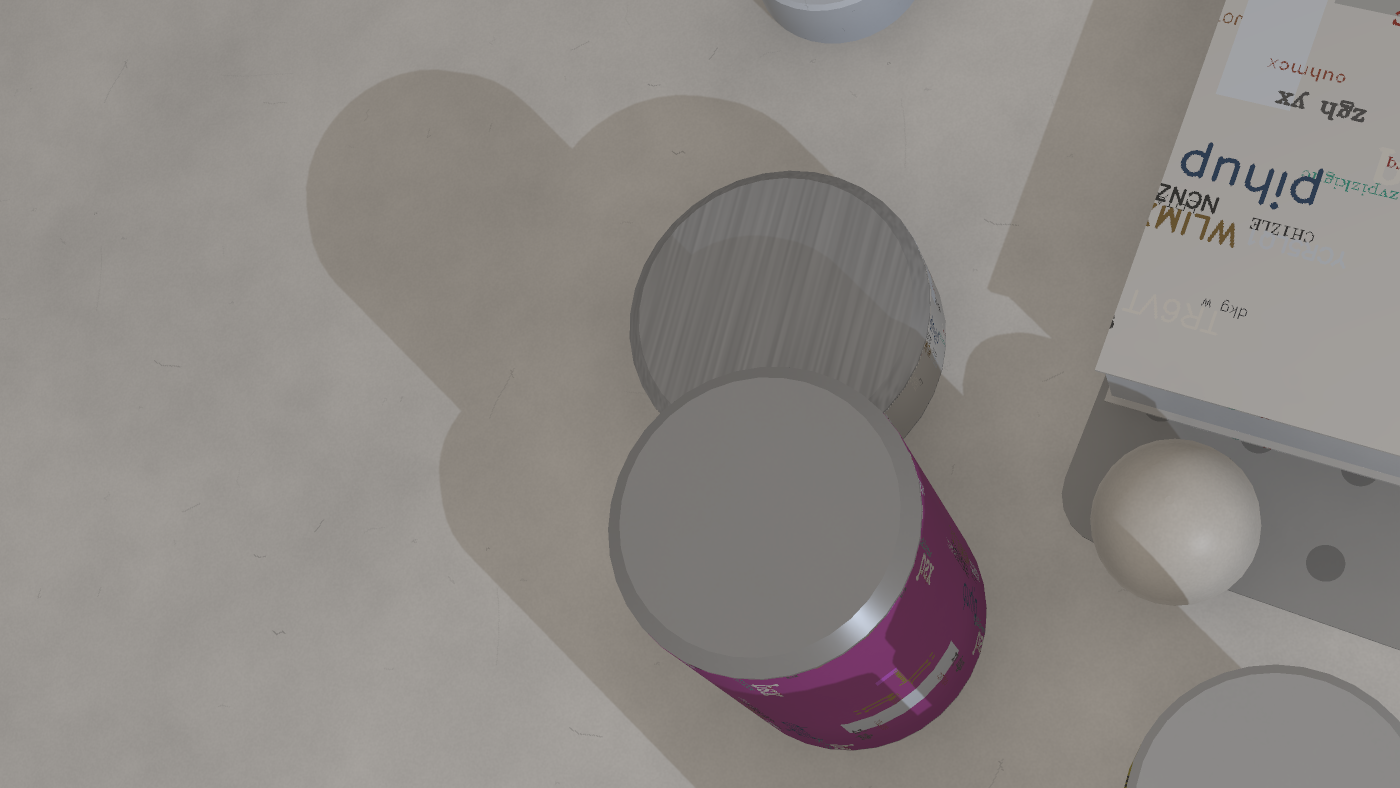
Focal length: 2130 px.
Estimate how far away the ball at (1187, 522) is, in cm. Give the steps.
Real size ≈ 4.2 cm
Edges: (1091, 522), (1260, 522)
Size in the image = 1260 - 1091 = 169 px
Distance from the camera = focal length * real size / size in the image = 2130 * 4.2 / 169 = 52.9 cm
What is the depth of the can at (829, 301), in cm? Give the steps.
Real size ≈ 8.5 cm
Edges: (638, 281), (943, 314)
Size in the image = sqrt((943 - 638)^2 + (314 - 281)^2) = 307 px
Distance from the camera = focal length * real size / size in the image = 2130 * 8.5 / 307 = 59.0 cm
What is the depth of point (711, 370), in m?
0.582
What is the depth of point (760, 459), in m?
0.489
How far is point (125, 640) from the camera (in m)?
0.645
